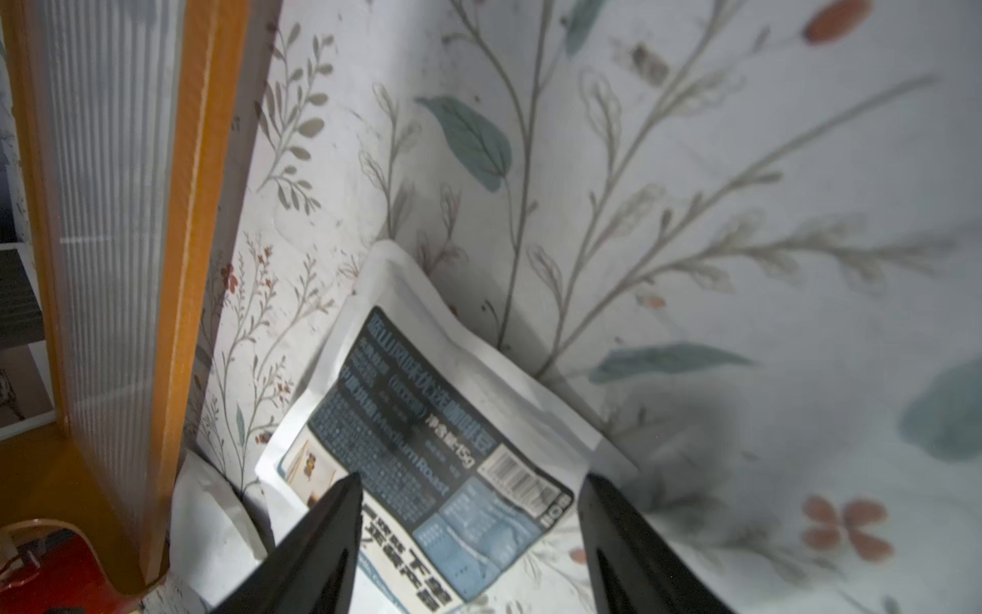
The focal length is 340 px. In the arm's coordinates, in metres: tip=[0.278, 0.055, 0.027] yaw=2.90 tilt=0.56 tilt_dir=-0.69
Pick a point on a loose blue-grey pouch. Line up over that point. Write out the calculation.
Loose blue-grey pouch: pixel (425, 425)
Where the gripper would land: (494, 474)
Offset right in the image ~ -0.024 m
Offset up in the image ~ 0.010 m
Image right, in the arm's axes = (cos(yaw), sin(yaw)) = (cos(2.90), sin(2.90)) = (-0.971, 0.239)
Image up, in the arm's axes = (-sin(yaw), cos(yaw)) = (-0.239, -0.971)
Move = offset right * image right + offset up * image up = -0.024 * (-0.971, 0.239) + 0.010 * (-0.239, -0.971) = (0.021, -0.015) m
New position = tip + move = (0.278, 0.055) + (0.021, -0.015) = (0.299, 0.040) m
Distance to move = sqrt(0.021**2 + (-0.015)**2) = 0.026 m
Lined up before moving (within 0.02 m)? 0.026 >= 0.02, so no
